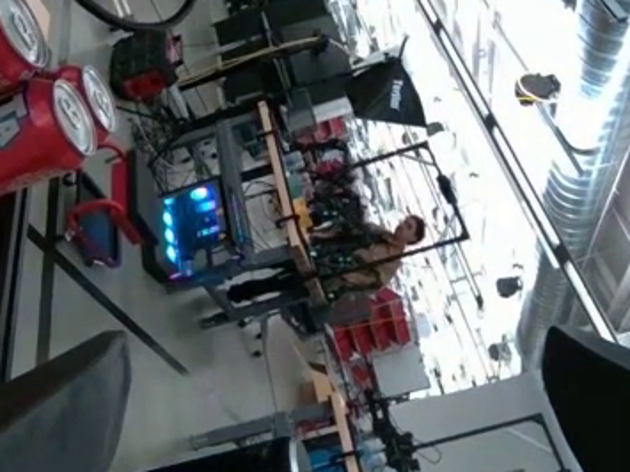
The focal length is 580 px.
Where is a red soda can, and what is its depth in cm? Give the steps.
Position in the image: (78, 75)
Edges: (71, 66), (112, 131)
Size in pixels = √((112 - 71)² + (131 - 66)²) = 77 px
Actual size ≈ 5.6 cm
Depth = focal length × actual size / size in pixels = 580 × 5.6 / 77 = 42.2 cm
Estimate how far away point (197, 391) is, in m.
3.43
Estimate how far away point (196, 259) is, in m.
3.22
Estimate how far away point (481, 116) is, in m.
4.56
